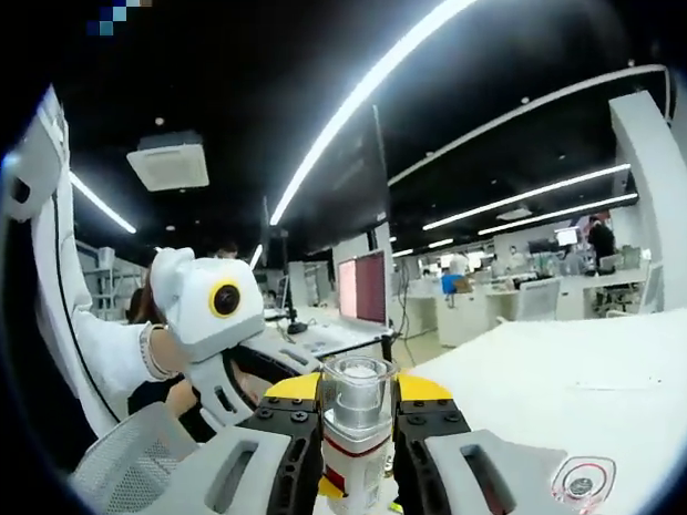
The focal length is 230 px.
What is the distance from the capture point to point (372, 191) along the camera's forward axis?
58.2cm

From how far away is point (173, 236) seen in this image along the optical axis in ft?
12.799

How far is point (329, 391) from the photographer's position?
9.3cm

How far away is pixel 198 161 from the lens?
2.007 metres

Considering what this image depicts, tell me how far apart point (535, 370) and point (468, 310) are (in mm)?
2295

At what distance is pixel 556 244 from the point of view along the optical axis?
319.1 centimetres

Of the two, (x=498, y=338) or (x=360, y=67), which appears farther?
(x=360, y=67)

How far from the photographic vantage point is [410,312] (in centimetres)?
349.0

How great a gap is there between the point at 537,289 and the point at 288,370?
1.865 metres

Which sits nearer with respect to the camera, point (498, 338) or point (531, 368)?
point (531, 368)

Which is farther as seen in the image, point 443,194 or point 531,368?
point 443,194

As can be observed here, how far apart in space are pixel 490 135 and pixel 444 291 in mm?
2236

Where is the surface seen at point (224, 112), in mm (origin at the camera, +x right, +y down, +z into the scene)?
(-1158, -1386, 1709)

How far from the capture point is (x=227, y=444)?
0.044 metres

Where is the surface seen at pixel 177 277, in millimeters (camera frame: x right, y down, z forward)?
(-118, 12, 136)

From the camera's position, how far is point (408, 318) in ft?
11.473

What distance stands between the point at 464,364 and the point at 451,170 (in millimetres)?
3453

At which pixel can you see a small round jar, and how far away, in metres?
(357, 414), 0.085 metres
